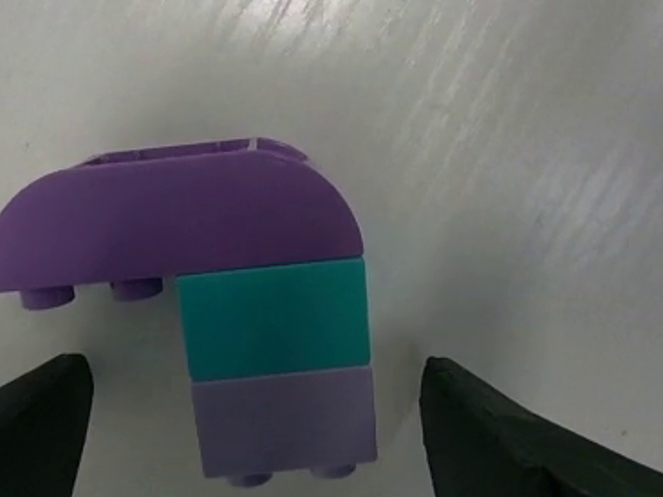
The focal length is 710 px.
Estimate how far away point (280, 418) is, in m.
0.124
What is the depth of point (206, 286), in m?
0.117
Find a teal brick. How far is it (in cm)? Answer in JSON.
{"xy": [277, 318], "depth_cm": 11.9}
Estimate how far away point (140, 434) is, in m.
0.157
